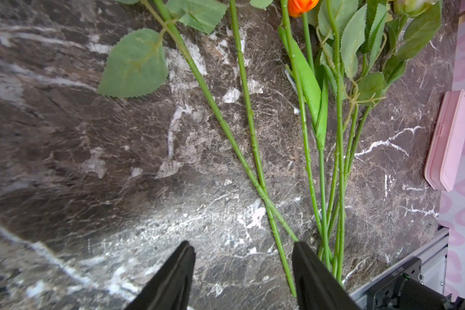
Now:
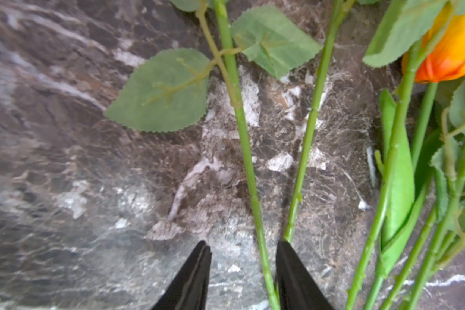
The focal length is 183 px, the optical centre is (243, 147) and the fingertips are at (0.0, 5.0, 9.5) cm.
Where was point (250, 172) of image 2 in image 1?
[214, 107]
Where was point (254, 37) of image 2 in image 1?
[183, 10]
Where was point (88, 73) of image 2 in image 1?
[74, 66]
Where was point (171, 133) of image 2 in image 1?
[149, 95]
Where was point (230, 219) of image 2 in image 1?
[212, 146]
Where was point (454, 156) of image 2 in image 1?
[330, 54]
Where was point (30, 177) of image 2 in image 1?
[56, 155]
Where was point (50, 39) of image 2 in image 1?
[37, 48]
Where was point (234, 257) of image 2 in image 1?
[225, 174]
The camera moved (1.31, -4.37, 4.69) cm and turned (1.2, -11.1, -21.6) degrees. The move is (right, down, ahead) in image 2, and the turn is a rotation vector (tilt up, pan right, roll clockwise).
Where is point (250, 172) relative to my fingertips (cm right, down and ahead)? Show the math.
Match in image 1: (214, 107)
Lens distortion: small
With the camera's turn undone = (214, 107) rotated by (-1.2, 11.1, 21.6) degrees = (265, 110)
Parallax in y = 110 - 172 = -62 px
Pixels from centre = 110 - 147 = -37 px
Depth = (focal length * move down - pixels from centre * move ahead) / parallax = (183 * (-4.37) - (-37) * 4.69) / (-62) = (-799.71 - (-173.53)) / (-62) = -626.18 / (-62) = 10.1 cm
Right of the camera = (x - centre x) * depth / focal length = (250 - 243) * 10.1 / 183 = 0.4 cm
Down from the camera = (y - centre y) * depth / focal length = (172 - 147) * 10.1 / 183 = 1.4 cm
From the fingertips = (right, down, depth) - fingertips = (0.4, 1.4, 10.1) - (0.0, 5.0, 9.5) = (0.4, -3.6, 0.6) cm
If I closed now, would that point be between the fingertips? no
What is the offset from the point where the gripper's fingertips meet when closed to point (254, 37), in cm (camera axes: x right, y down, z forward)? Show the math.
Match in image 1: (183, 10)
Lens distortion: small, but non-square pixels can throw off triangulation
Depth by eye: about 8.3 cm
Right of the camera: about 0.5 cm
Down from the camera: about -4.7 cm
From the fingertips = (right, down, depth) - fingertips = (0.5, -4.7, 8.3) - (0.0, 5.0, 9.5) = (0.5, -9.7, -1.2) cm
If I closed now, would that point be between the fingertips? no
